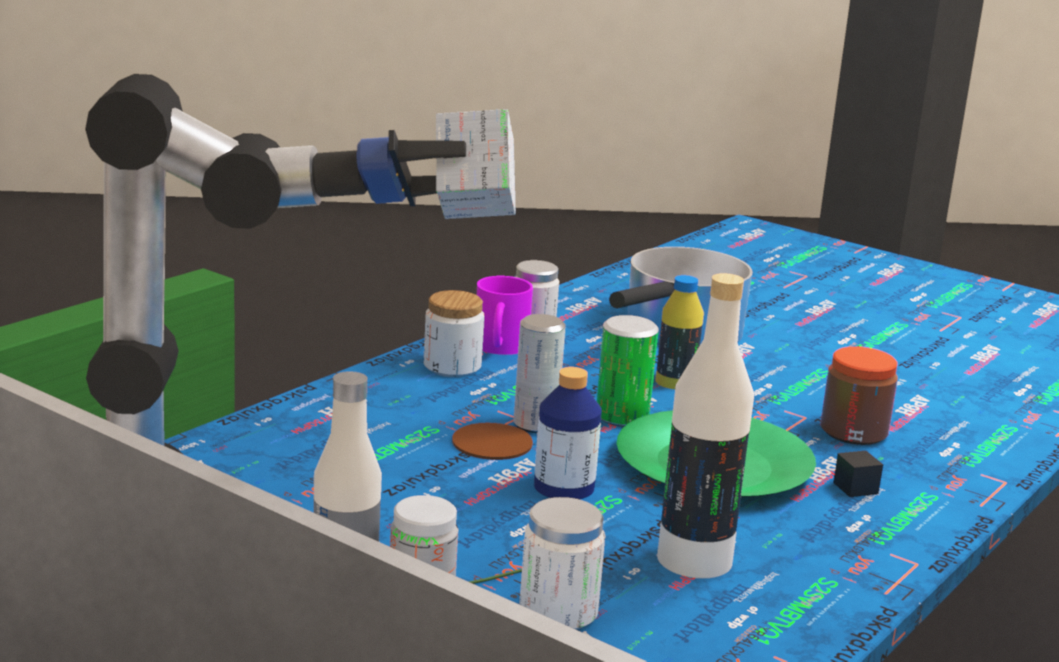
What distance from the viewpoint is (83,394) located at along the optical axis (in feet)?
9.56

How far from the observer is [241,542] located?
128.0cm

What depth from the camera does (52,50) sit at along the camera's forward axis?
506.2 centimetres

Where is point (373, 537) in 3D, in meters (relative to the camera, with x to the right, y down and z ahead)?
(-0.141, 0.186, 1.376)

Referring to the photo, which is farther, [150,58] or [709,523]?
[150,58]

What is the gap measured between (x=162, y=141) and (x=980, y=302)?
1.41 metres

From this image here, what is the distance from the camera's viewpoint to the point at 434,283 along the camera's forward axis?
4.61 meters

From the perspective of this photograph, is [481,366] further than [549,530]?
Yes

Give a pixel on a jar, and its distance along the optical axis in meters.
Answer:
(563, 561), 1.372 meters

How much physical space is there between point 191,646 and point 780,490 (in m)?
0.66

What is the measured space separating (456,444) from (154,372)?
382 mm

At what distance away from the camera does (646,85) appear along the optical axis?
5322 millimetres

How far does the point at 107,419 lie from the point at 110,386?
0.06m

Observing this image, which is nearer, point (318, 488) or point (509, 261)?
point (318, 488)

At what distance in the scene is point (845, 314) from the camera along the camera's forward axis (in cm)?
227.6

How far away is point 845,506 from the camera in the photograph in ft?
5.52

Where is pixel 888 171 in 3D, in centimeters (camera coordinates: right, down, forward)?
(87.3, -38.8, 371.9)

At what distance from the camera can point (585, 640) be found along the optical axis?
1.09 meters
